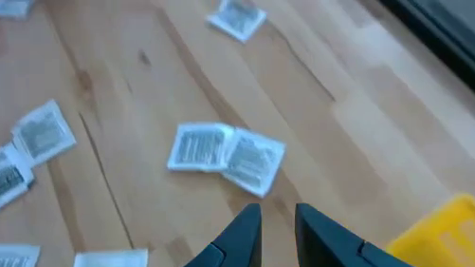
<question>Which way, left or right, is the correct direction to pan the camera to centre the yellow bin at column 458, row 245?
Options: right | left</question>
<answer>right</answer>
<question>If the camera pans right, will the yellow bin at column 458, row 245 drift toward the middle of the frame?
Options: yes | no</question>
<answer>yes</answer>
